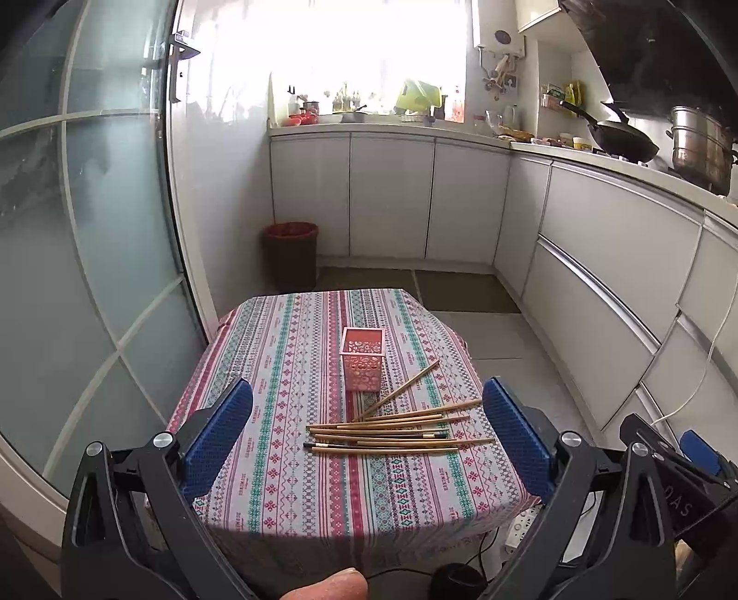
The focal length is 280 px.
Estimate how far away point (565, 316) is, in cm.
83.4
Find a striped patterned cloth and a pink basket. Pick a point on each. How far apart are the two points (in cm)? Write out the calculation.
Striped patterned cloth: at (293, 515), depth ≈ 31.1 cm
Pink basket: at (362, 345), depth ≈ 54.5 cm
Gap in the image plane ≈ 24.2 cm
Depth gap = 54.5 − 31.1 = 23.4 cm
Straight-line distance = √(gap in the image plane² + depth gap²) = √(24.2² + 23.4²) = 33.7 cm
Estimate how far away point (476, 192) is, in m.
1.30
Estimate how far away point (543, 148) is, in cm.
85.5
